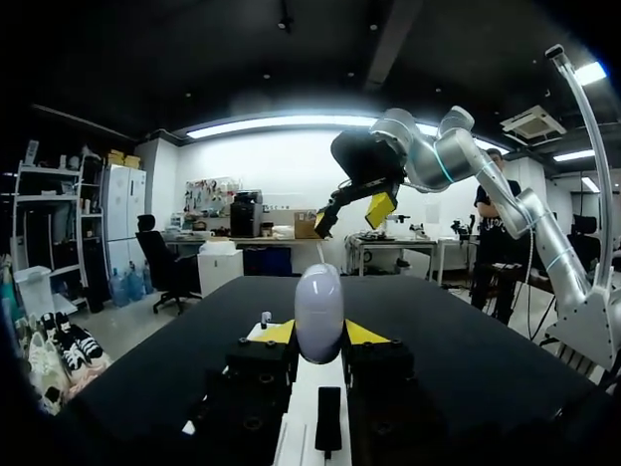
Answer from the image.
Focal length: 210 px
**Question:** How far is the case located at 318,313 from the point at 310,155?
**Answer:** My estimate is 333 cm.

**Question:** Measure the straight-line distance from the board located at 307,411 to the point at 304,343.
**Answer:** About 14 cm.

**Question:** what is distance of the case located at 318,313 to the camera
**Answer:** Somewhere near 9 cm.

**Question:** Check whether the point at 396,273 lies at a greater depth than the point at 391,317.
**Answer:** Yes.

